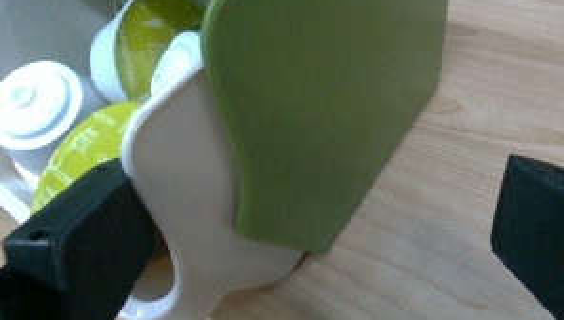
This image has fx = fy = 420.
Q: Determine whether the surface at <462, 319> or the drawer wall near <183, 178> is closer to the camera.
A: the drawer wall near <183, 178>
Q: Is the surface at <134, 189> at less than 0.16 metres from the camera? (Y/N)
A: Y
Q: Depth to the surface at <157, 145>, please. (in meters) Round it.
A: 0.07 metres
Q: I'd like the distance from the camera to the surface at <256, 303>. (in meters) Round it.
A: 0.17 metres
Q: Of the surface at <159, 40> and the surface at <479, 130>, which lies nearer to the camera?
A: the surface at <159, 40>
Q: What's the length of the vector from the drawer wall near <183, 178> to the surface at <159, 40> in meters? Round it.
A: 0.09 metres
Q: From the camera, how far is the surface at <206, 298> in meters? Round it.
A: 0.11 metres
